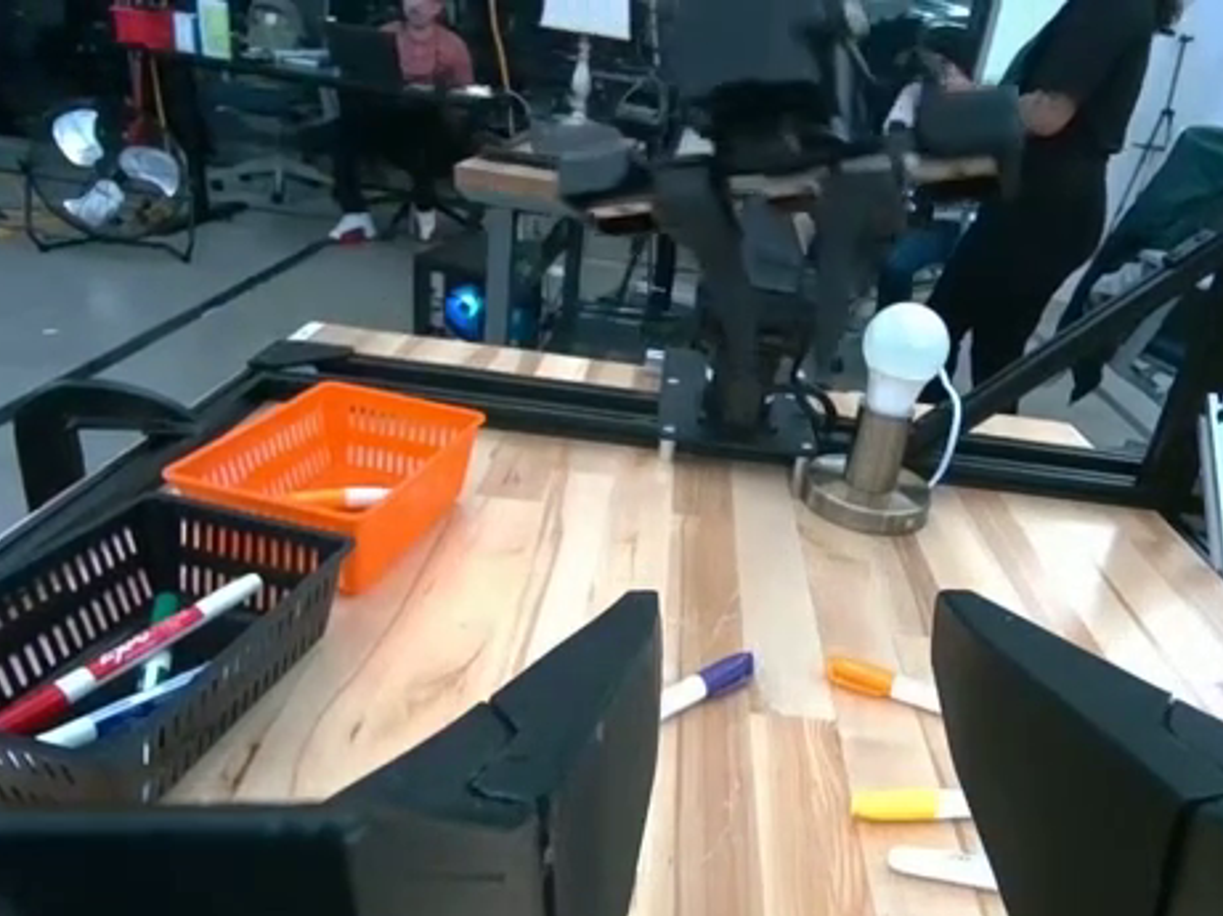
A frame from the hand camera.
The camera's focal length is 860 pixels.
If this photo were printed on thin paper and viewed through the back against a light, would the white-capped marker seen at (953, 866) appear to the left or right of the purple-capped marker seen at (725, 675)?
=> left
Which vertical line of a 3x3 composition grid lies farther from the white-capped marker seen at (953, 866): right or left?
=> left
If the yellow marker seen at (876, 805) and the round white bulb were slid sideways until both sat on one line of sight from the camera, which would be hidden behind the other, the round white bulb or the yellow marker seen at (876, 805)?
=> the round white bulb
Was the camera aimed too far left to have the yellow marker seen at (876, 805) centred?
=> yes
Cropping in from just one edge, from which edge, bottom or top, would the white-capped marker seen at (953, 866) survive longer than the round white bulb?
=> top
